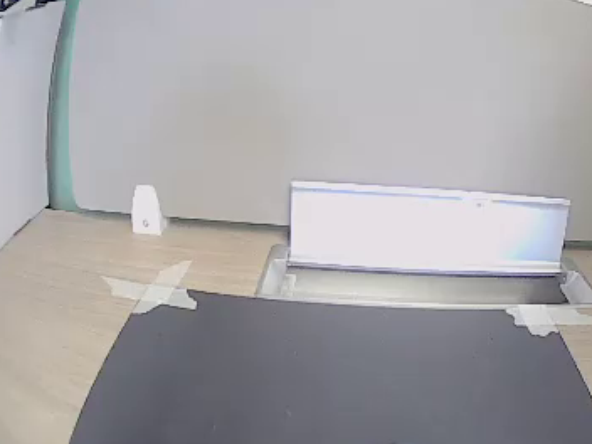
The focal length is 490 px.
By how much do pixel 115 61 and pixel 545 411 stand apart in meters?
0.579

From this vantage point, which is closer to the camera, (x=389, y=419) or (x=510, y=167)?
(x=389, y=419)

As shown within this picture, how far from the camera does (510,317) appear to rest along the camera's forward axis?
0.403 metres

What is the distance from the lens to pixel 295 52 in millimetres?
471

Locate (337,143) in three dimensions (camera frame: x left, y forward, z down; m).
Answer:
(-0.043, 0.506, -0.083)

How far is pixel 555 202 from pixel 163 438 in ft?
1.575

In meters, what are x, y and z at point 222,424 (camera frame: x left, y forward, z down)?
(0.059, 0.290, 0.139)

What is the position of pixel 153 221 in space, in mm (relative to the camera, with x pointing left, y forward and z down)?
(186, 569, 0)

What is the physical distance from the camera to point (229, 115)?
0.509 m

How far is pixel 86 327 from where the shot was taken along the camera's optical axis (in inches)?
14.90

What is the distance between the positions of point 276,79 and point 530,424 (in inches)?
16.01

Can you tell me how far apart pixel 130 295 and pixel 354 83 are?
321 millimetres

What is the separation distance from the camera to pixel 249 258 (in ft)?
1.709

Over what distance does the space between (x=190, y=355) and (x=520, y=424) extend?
0.846ft

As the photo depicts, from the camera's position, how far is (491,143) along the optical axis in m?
0.478

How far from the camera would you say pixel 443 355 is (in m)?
0.359

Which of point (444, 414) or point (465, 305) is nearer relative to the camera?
point (444, 414)

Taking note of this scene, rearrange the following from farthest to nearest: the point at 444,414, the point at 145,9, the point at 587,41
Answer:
the point at 145,9, the point at 587,41, the point at 444,414

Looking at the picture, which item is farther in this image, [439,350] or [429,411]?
[439,350]

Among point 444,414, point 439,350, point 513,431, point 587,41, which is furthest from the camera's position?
point 587,41

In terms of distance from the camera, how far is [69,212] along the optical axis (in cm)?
63.4

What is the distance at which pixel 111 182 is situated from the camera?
0.568 metres

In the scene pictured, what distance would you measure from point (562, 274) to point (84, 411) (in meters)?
0.531
